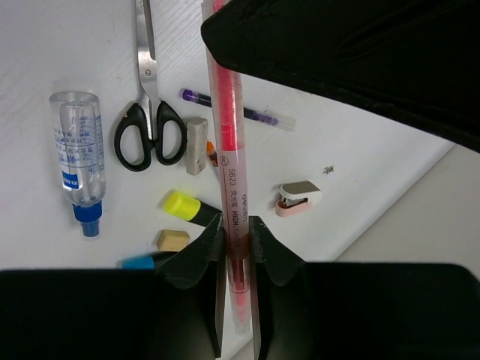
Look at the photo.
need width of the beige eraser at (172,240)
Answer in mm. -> 35 mm
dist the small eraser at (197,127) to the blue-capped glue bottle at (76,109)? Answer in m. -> 0.099 m
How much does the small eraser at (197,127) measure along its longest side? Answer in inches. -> 2.2 in
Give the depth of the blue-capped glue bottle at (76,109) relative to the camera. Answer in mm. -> 197 mm
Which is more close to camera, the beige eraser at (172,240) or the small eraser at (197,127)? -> the small eraser
